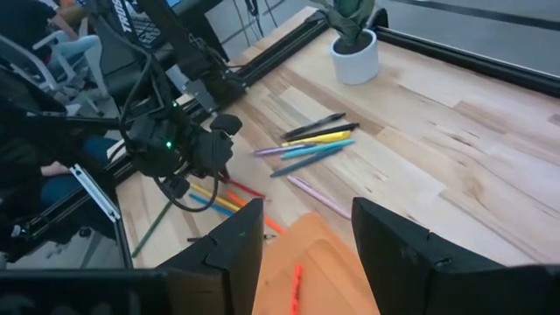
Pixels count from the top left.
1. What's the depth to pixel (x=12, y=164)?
113.3 centimeters
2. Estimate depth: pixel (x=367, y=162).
48.9 centimeters
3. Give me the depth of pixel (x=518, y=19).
177.9 centimeters
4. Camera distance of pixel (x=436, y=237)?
7.0 centimeters
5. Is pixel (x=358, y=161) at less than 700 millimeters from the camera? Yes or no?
yes
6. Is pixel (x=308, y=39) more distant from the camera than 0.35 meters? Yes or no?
yes
